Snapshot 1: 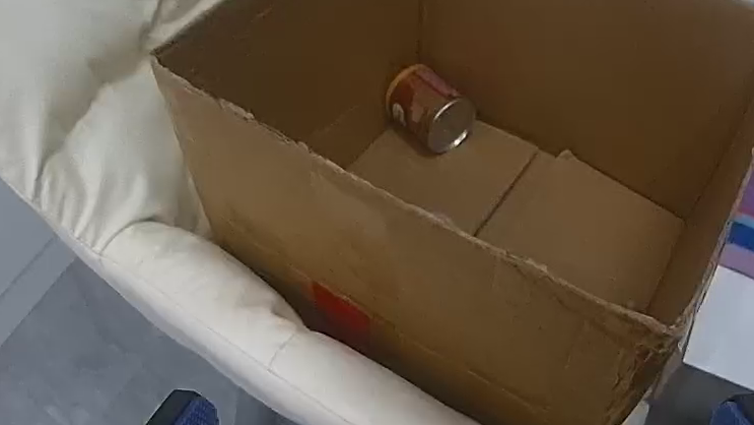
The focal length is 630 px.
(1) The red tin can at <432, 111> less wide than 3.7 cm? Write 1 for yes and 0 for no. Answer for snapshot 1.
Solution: 0
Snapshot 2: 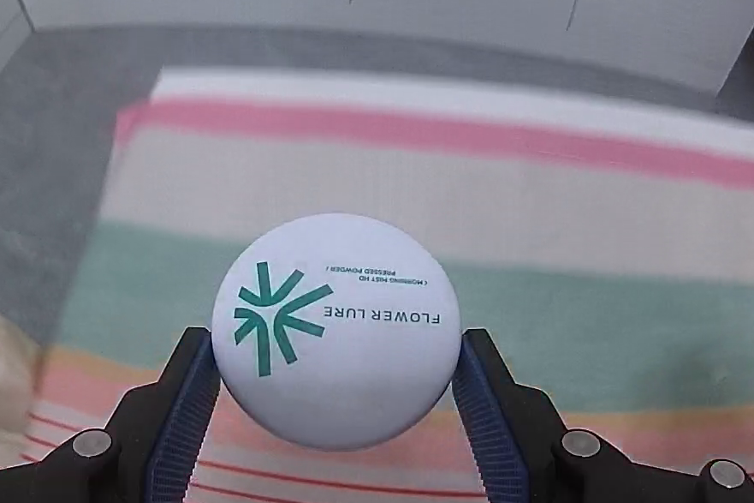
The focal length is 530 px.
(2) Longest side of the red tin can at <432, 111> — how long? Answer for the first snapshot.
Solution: Probably 8.3 cm.
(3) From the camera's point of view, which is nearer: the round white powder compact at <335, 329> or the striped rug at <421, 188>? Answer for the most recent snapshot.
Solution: The round white powder compact.
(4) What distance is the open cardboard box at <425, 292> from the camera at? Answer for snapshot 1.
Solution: Its depth is about 28.7 cm.
